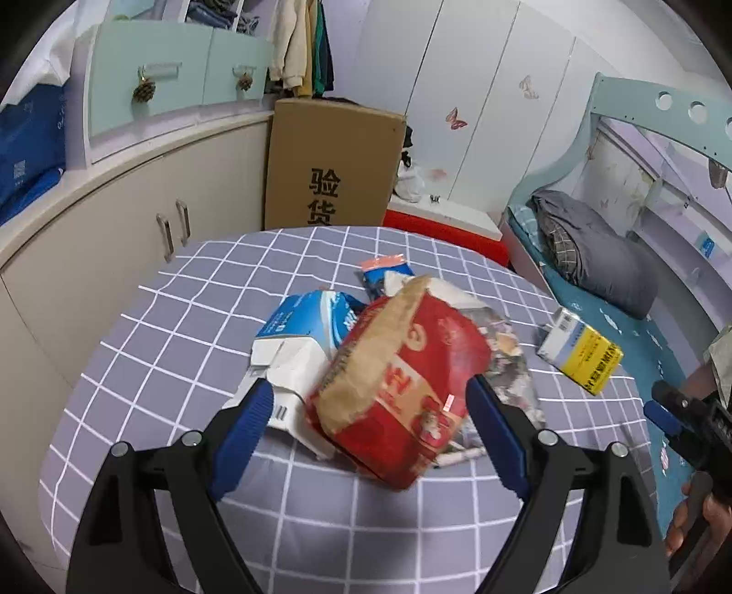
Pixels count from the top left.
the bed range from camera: 108 cm
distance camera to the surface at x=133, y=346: 16 cm
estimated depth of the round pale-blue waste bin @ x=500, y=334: not visible
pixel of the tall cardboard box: x=333, y=165
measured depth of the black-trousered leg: no black-trousered leg in this image
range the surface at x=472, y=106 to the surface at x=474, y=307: 154 cm
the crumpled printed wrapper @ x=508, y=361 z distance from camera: 19 cm
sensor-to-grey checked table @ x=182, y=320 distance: 19 cm
